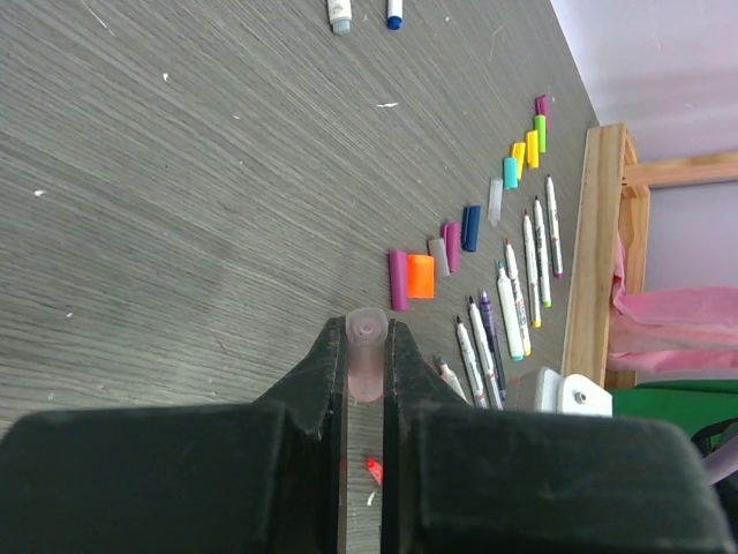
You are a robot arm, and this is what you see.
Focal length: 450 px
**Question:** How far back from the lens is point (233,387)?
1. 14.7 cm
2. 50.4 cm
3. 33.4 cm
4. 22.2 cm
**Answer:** 4

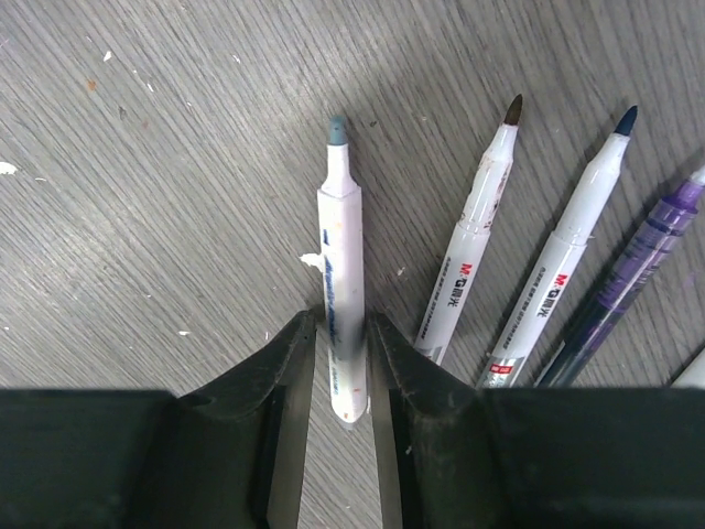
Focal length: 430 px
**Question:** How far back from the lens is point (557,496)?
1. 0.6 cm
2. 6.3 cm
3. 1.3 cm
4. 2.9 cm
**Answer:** 4

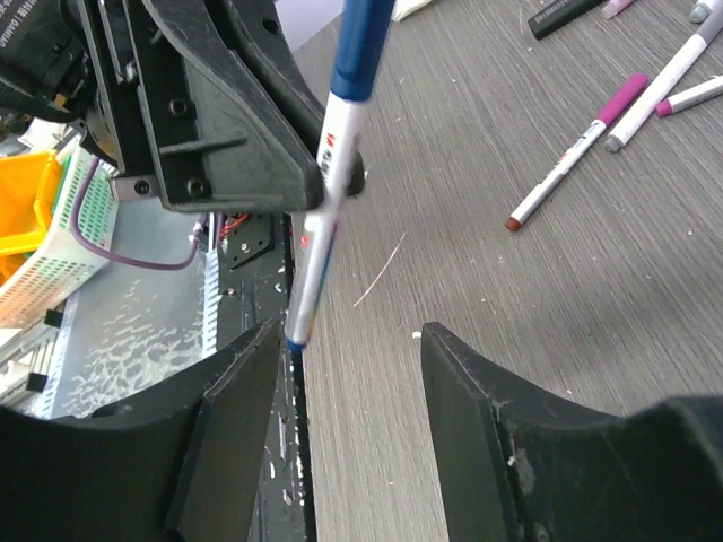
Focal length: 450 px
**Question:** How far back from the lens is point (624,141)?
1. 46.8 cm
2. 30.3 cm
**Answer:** 2

